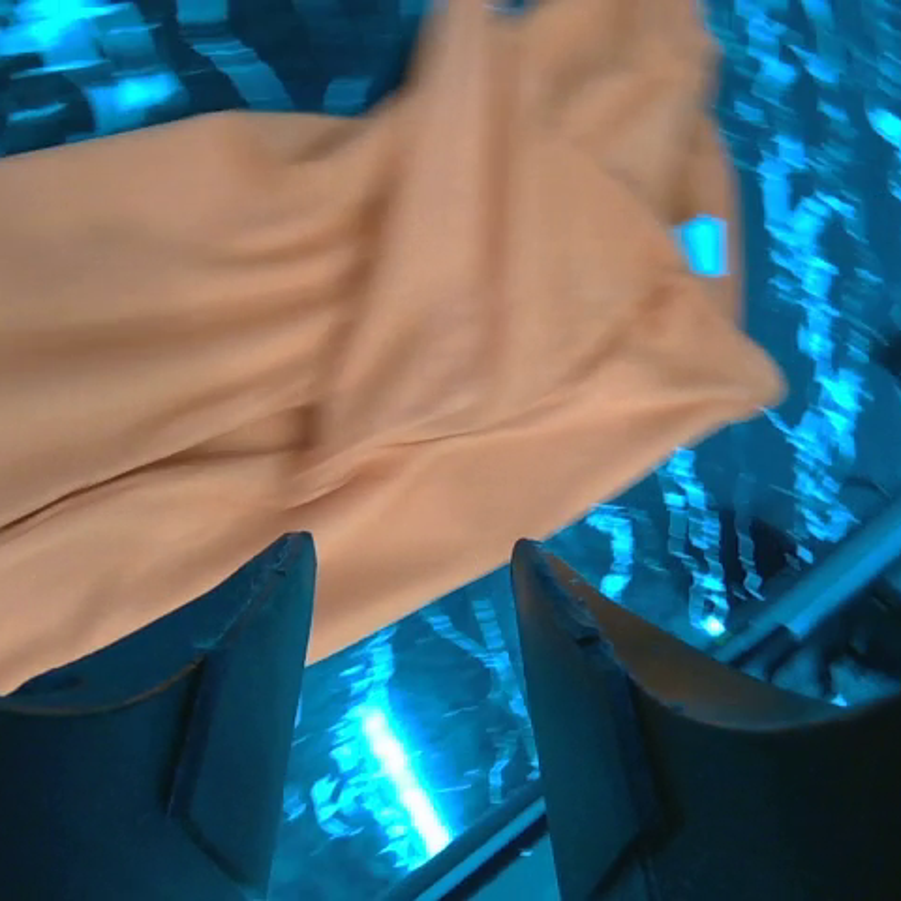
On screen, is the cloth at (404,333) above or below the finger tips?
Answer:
above
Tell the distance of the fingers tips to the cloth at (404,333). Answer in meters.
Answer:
0.140 m
